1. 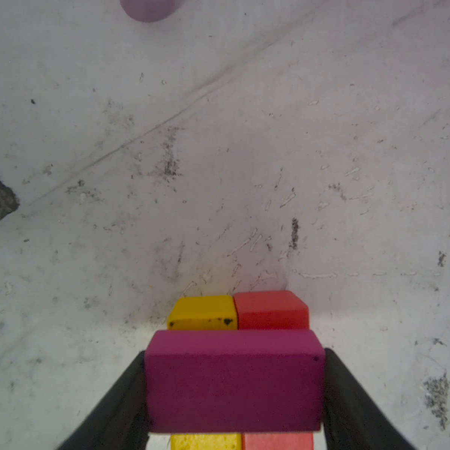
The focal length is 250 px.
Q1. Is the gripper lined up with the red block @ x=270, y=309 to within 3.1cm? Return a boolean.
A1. True

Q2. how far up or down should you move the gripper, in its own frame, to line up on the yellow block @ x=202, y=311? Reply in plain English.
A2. Estimate: 0.7cm up.

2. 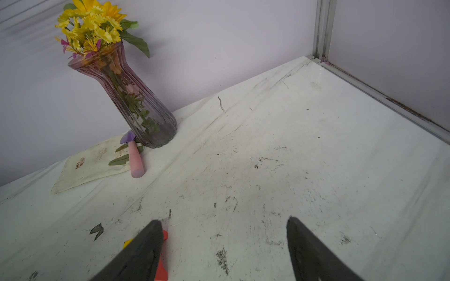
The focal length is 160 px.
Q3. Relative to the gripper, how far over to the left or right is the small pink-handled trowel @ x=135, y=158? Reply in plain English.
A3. Roughly 19.6cm left.

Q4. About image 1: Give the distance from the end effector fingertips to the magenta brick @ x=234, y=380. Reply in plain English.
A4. It's 1.0cm.

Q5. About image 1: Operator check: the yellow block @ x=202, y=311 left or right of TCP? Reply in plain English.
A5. The yellow block @ x=202, y=311? left.

